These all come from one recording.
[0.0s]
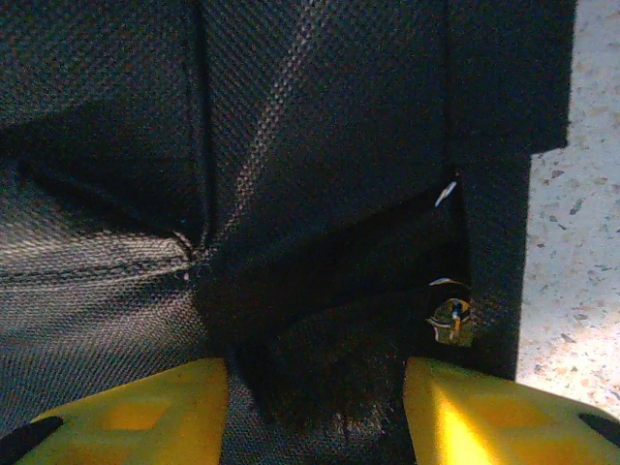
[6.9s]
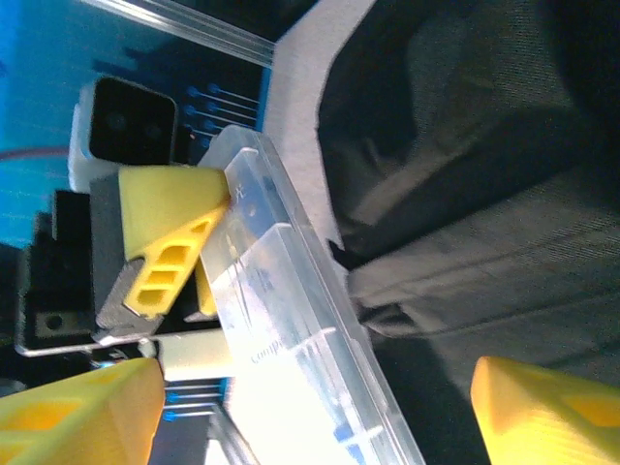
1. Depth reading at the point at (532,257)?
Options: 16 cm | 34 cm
16 cm
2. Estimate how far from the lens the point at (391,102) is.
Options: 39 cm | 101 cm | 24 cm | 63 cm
24 cm
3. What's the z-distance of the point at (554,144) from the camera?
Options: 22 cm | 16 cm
16 cm
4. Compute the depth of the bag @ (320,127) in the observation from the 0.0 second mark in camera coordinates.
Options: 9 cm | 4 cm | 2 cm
9 cm
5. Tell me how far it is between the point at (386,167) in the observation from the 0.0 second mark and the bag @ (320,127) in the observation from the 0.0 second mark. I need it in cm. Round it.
2 cm
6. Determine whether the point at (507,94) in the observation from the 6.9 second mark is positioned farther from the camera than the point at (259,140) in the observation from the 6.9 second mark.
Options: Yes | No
Yes
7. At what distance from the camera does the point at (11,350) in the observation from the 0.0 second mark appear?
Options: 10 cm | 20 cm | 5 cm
10 cm
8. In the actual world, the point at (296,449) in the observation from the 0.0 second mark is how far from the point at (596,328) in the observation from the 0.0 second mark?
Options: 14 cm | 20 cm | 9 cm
9 cm
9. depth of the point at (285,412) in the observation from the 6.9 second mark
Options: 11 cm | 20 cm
11 cm
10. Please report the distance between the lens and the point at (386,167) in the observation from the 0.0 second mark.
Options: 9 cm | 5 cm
9 cm
